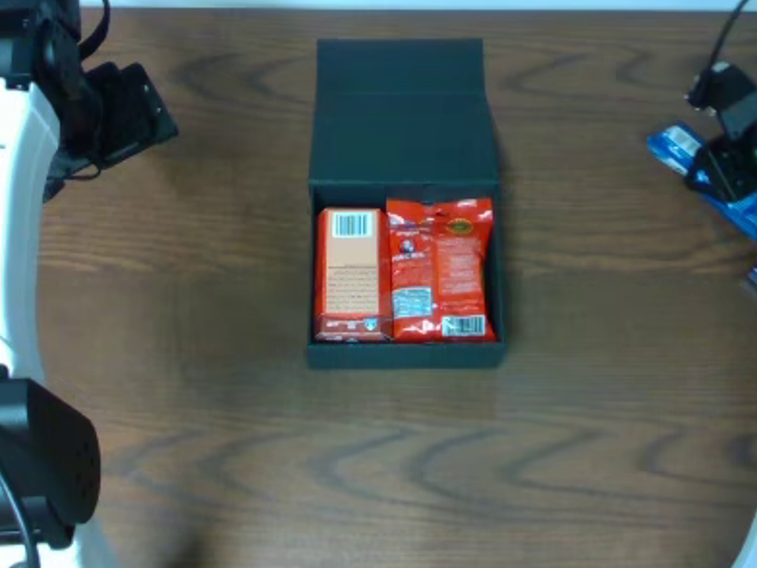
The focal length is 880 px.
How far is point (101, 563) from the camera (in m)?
0.61
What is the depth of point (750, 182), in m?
0.89
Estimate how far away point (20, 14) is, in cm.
51.6
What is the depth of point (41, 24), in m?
0.52
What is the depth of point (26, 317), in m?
0.49
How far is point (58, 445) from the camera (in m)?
0.47
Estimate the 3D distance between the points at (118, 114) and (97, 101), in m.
0.04
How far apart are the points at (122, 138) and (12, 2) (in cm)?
14.2
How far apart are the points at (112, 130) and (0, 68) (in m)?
0.19
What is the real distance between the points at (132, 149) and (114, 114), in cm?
2.9
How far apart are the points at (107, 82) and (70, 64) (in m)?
0.15
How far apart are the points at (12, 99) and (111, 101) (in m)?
0.20
